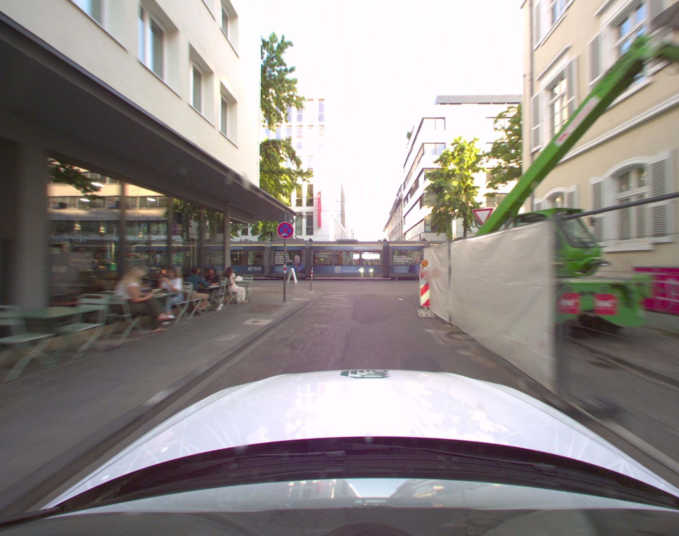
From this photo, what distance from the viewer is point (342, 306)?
10359 mm

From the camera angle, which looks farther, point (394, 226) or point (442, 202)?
point (394, 226)

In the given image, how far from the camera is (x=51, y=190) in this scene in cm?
486

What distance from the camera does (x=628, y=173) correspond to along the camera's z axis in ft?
23.7

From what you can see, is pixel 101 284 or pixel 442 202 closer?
pixel 101 284

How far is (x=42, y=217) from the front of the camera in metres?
4.76

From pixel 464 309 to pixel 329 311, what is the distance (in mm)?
5000

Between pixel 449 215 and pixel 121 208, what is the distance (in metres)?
27.9

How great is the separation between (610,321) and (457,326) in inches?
109

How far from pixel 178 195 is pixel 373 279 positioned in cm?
2105

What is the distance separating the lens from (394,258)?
79.6 ft

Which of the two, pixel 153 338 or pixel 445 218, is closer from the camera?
pixel 153 338

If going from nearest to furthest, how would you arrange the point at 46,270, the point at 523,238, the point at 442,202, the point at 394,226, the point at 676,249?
the point at 523,238 → the point at 46,270 → the point at 676,249 → the point at 442,202 → the point at 394,226

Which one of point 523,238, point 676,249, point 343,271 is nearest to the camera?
point 523,238

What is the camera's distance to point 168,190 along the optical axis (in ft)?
24.7

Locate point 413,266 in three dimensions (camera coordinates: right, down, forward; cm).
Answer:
(631, -11, 2412)

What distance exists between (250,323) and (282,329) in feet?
2.98

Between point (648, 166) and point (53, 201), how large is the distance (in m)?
11.9

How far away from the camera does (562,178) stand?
942 cm

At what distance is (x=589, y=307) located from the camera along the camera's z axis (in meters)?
5.18

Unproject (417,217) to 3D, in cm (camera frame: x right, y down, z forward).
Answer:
(1060, -673, 3839)

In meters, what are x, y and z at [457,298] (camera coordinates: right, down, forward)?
(2.27, 0.58, 5.49)

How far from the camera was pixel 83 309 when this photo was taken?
5103mm
